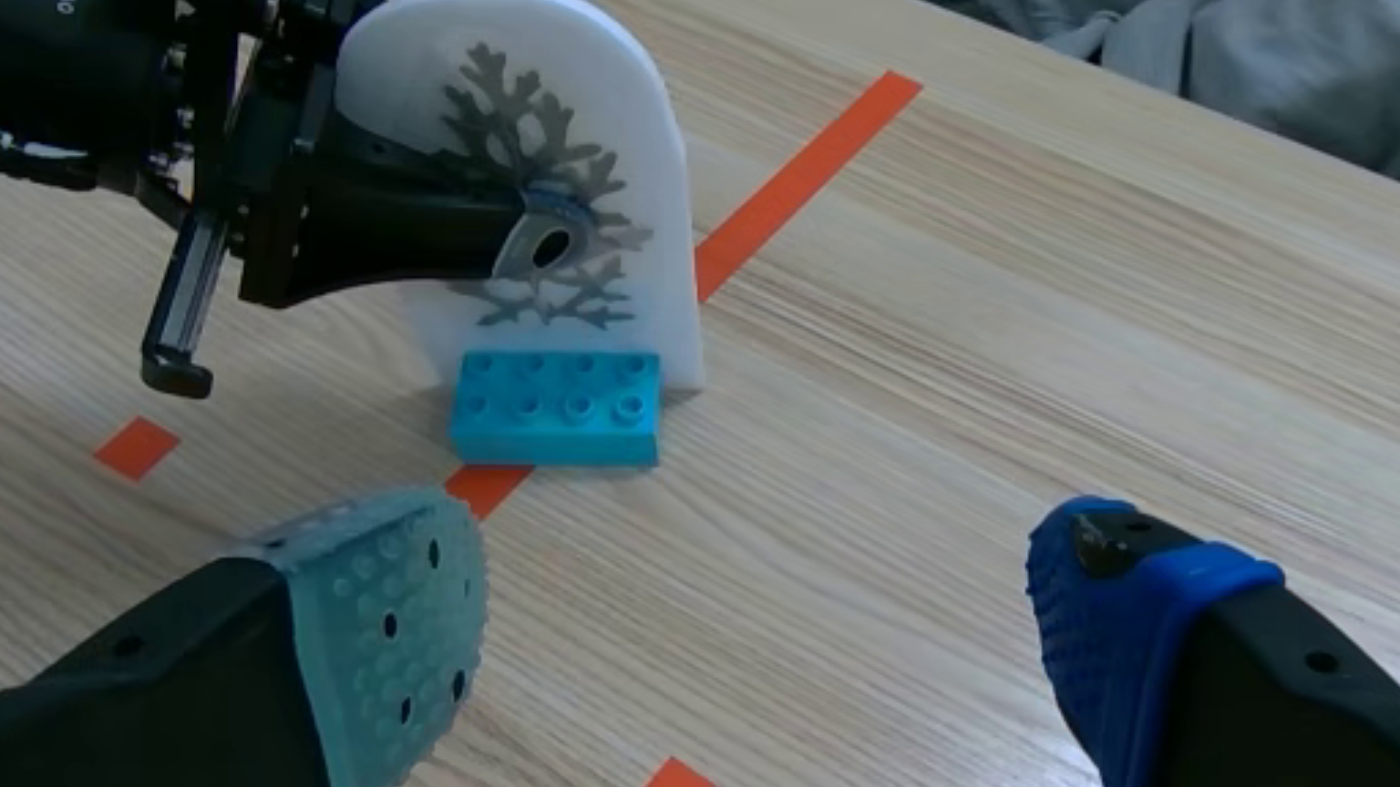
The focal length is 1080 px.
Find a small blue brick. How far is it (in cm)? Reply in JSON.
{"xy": [553, 413], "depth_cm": 34.1}
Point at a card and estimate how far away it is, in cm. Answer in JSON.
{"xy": [515, 36], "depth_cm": 25.6}
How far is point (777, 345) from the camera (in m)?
0.39
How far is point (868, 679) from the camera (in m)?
0.32
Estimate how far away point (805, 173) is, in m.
0.45
